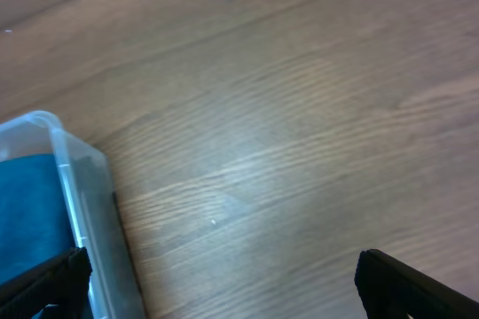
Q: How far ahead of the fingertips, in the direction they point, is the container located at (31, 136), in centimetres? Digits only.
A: 25.8
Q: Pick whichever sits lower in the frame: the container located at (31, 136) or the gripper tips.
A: the gripper tips
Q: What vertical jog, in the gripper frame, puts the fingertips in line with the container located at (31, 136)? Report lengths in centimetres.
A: down by 5.0
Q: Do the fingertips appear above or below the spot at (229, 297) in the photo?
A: above
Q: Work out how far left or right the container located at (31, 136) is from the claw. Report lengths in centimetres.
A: left by 23.8
